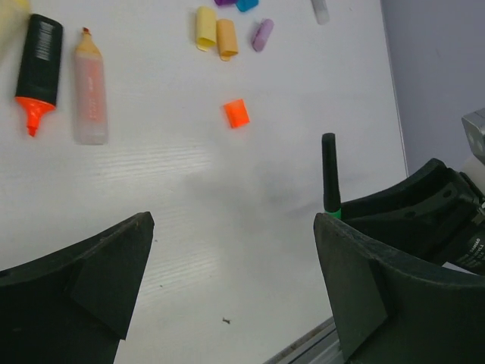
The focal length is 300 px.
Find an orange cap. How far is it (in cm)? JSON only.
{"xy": [238, 117], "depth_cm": 35.7}
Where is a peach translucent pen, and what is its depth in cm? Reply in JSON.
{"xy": [92, 123], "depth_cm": 25.2}
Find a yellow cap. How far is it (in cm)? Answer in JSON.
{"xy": [226, 30], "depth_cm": 34.9}
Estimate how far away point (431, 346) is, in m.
0.06
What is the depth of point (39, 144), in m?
0.24
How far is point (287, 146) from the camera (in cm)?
42.3
